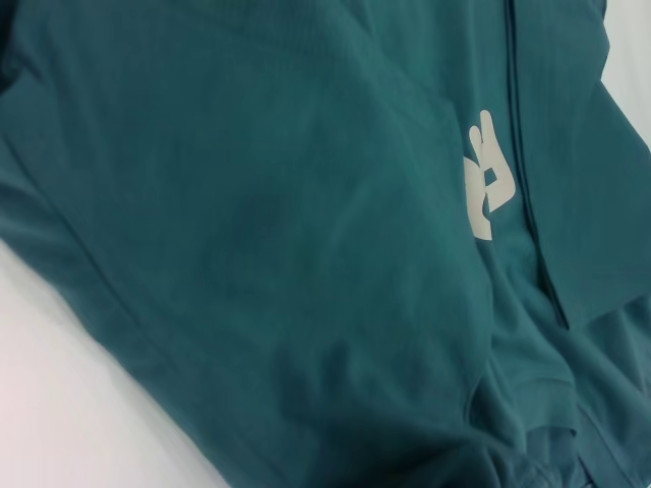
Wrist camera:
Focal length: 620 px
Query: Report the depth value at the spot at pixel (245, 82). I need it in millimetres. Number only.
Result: 199
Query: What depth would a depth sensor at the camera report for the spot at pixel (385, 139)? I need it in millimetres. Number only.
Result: 222
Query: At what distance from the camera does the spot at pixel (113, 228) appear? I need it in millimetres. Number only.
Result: 169
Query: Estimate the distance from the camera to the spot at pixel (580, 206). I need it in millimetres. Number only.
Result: 345
